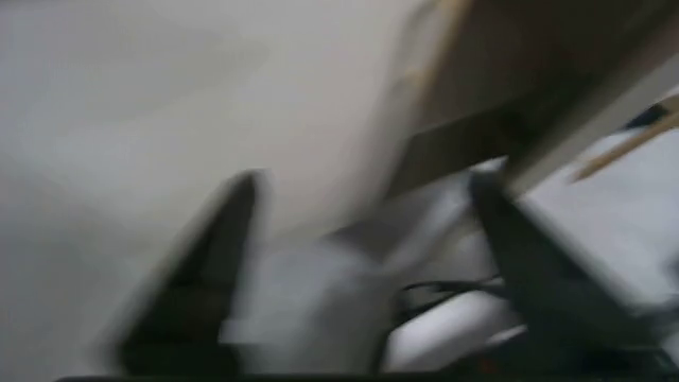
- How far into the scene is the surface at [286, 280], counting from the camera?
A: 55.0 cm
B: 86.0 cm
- B
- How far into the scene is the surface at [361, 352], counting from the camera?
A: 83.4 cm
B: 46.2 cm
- A
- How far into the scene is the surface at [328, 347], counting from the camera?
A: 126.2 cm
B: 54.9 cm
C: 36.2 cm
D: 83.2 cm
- D
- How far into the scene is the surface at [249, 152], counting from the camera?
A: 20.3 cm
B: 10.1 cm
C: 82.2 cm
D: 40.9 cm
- D
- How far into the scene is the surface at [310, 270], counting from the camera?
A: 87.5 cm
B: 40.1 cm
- A
